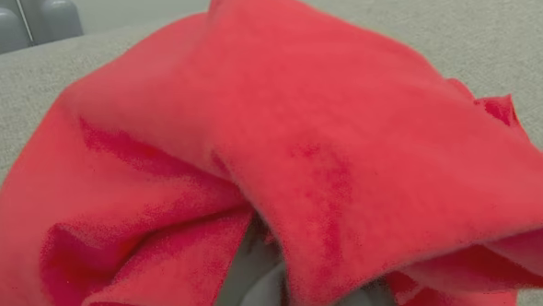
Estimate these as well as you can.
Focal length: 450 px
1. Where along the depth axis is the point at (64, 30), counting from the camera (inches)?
22.9 inches
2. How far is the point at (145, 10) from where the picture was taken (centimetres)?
62.7 centimetres
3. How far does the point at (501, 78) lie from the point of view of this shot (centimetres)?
31.3 centimetres
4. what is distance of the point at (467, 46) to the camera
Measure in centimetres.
33.8 centimetres
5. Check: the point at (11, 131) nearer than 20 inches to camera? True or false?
true
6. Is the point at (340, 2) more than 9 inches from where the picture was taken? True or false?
true
